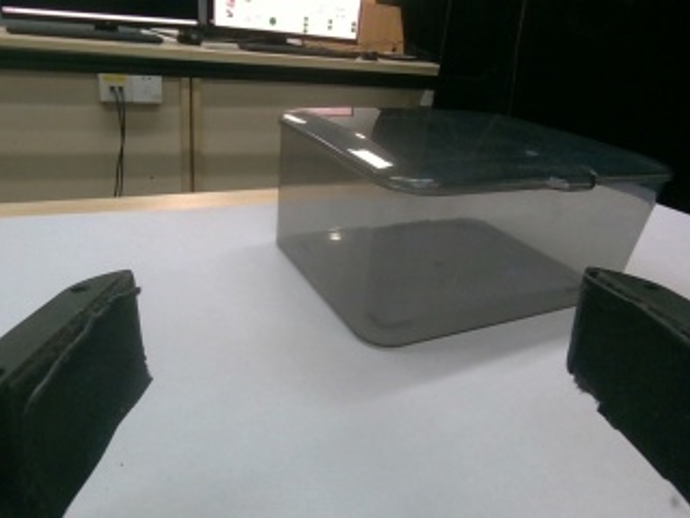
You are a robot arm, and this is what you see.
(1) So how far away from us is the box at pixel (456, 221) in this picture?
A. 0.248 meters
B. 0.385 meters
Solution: A.
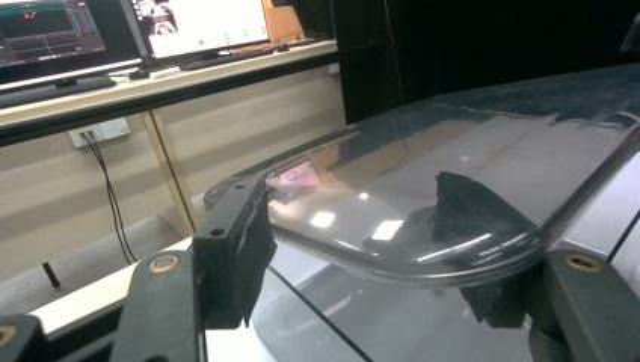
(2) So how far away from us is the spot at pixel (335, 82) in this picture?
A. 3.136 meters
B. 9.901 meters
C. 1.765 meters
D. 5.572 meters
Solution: C.
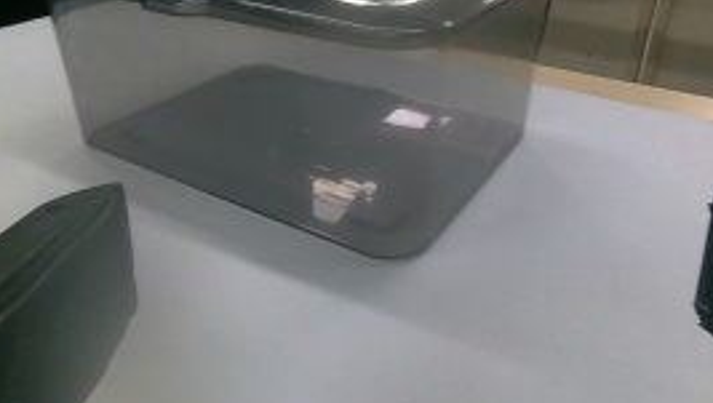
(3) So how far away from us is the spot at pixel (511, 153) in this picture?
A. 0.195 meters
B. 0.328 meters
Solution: B.
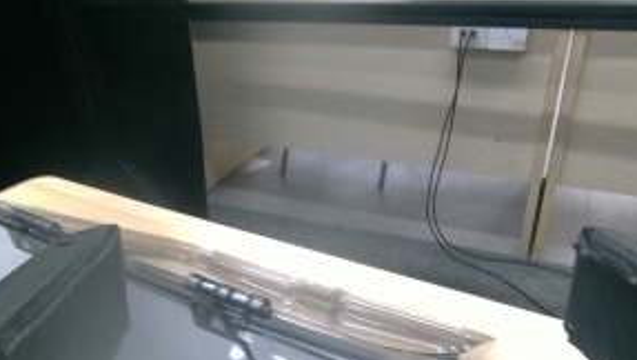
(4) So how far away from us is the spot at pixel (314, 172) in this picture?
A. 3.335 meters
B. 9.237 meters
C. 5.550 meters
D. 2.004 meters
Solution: D.
